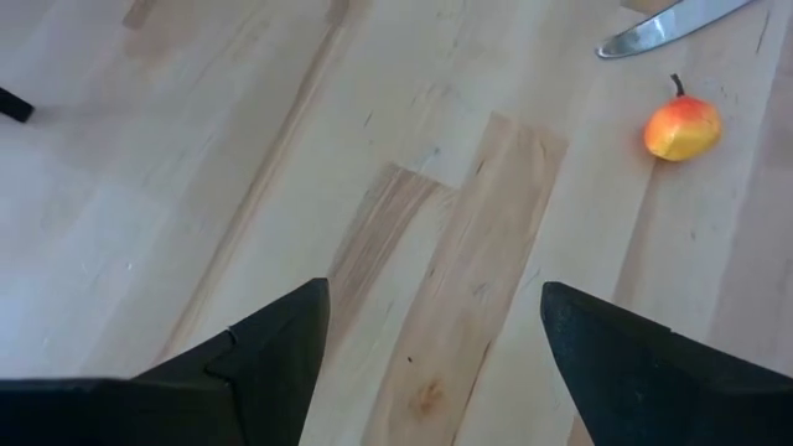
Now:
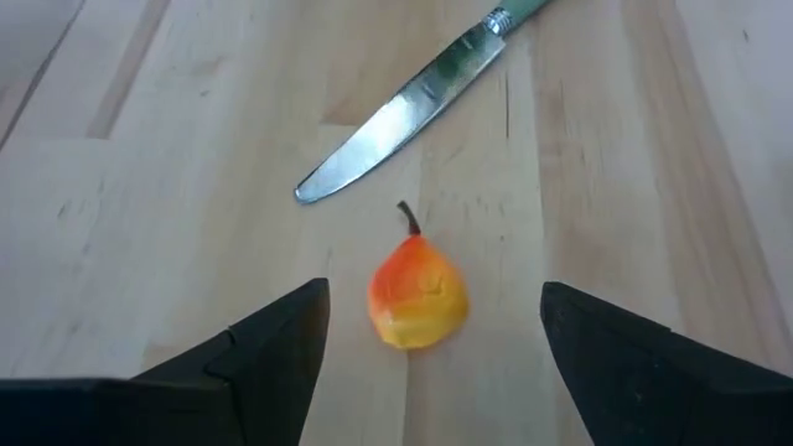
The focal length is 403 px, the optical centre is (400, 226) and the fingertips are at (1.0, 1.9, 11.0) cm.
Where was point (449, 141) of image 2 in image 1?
[712, 45]
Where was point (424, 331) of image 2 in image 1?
[689, 147]
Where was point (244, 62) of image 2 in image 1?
out of view
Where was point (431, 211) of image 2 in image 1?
[689, 87]
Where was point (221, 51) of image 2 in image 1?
out of view
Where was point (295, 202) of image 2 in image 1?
[596, 56]
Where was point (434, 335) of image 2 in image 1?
[691, 151]
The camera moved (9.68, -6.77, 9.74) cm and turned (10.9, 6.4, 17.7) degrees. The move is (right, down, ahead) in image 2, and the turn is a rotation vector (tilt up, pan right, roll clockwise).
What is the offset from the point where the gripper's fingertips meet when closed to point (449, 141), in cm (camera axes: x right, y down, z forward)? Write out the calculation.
Same point in image 1: (712, 45)
Lens distortion: small
Corrected for the turn = (712, 45) rotated by (-10.9, -6.4, -17.7) degrees = (578, 72)
Parallax in x = 578 - 449 = 129 px
Pixels from centre = 578 - 400 = 178 px
Depth = (focal length * move right - pixels from centre * move ahead) / parallax = (403 * 9.68 - 178 * 9.74) / 129 = (3901.04 - 1733.72) / 129 = 2167.32 / 129 = 16.8 cm
Right of the camera = (x - centre x) * depth / focal length = (449 - 400) * 16.8 / 403 = 2.0 cm
Down from the camera = (y - centre y) * depth / focal length = (141 - 226) * 16.8 / 403 = -3.5 cm
From the fingertips = (right, down, depth) - fingertips = (2.0, -3.5, 16.8) - (1.0, 1.9, 11.0) = (1.0, -5.4, 5.8) cm
Between the fingers? no
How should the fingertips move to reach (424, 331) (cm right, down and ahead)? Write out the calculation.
Same point in image 1: (689, 147)
Lens distortion: small
Corrected for the turn = (689, 147) rotated by (-10.9, -6.4, -17.7) degrees = (596, 157)
Parallax in y = 157 - 331 = -174 px
Pixels from centre = 157 - 226 = -69 px
Depth = (focal length * move down - pixels from centre * move ahead) / parallax = (403 * (-6.77) - (-69) * 9.74) / (-174) = (-2728.31 - (-672.06)) / (-174) = -2056.25 / (-174) = 11.8 cm
Right of the camera = (x - centre x) * depth / focal length = (424 - 400) * 11.8 / 403 = 0.7 cm
Down from the camera = (y - centre y) * depth / focal length = (331 - 226) * 11.8 / 403 = 3.1 cm
From the fingertips = (right, down, depth) - fingertips = (0.7, 3.1, 11.8) - (1.0, 1.9, 11.0) = (-0.3, 1.2, 0.8) cm
Between the fingers? maybe
